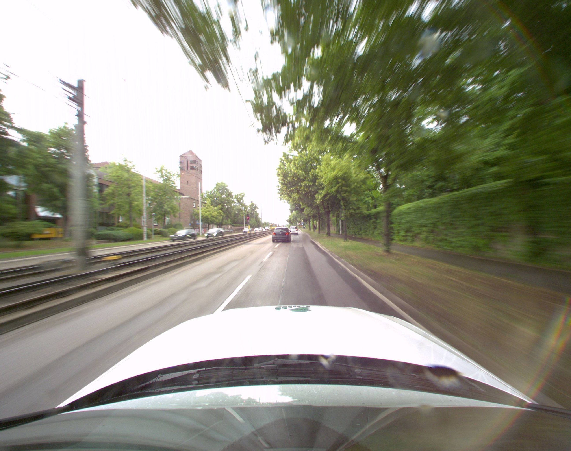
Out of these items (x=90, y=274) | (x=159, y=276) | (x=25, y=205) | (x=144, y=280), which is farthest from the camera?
(x=25, y=205)

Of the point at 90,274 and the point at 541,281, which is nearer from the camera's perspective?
the point at 541,281

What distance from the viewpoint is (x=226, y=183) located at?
66.2 m

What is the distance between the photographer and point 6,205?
689 inches

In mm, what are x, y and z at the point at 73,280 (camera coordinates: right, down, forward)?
(-6685, 1716, 6601)

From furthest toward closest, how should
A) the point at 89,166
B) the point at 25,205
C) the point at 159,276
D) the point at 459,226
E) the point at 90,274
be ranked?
the point at 25,205, the point at 459,226, the point at 89,166, the point at 90,274, the point at 159,276

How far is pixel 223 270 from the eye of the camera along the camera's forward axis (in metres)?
7.55

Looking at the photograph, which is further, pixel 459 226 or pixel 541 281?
pixel 459 226

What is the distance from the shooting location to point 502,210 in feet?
24.5

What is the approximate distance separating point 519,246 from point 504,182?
2.28m

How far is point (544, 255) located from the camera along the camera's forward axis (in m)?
6.37

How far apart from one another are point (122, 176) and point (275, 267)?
3673 cm

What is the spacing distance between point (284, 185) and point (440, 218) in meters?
13.5

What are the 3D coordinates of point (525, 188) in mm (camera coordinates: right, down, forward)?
(7430, -1112, 6717)

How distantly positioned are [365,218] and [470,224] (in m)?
11.9

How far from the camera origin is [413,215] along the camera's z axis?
12.7 meters

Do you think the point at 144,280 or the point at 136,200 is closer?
the point at 144,280

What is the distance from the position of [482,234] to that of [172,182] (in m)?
48.5

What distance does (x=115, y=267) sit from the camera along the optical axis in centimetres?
832

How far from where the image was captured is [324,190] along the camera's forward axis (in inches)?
733

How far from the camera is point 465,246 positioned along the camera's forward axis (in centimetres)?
919

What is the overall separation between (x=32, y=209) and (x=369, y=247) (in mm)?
37933

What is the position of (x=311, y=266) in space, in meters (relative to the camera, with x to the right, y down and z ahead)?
(0.81, 1.53, 7.87)
